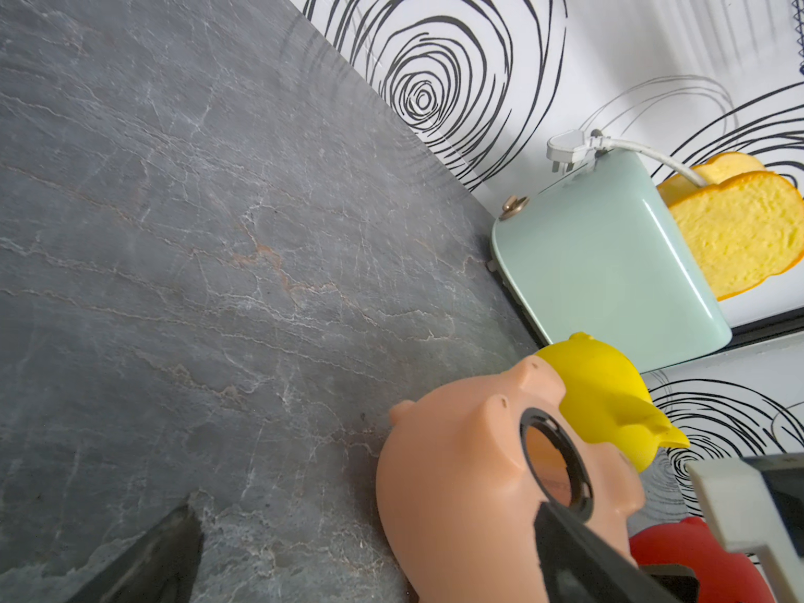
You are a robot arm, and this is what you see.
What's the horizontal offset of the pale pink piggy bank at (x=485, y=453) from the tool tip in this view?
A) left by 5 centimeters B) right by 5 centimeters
B) right by 5 centimeters
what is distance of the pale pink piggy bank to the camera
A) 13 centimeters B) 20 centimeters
A) 13 centimeters
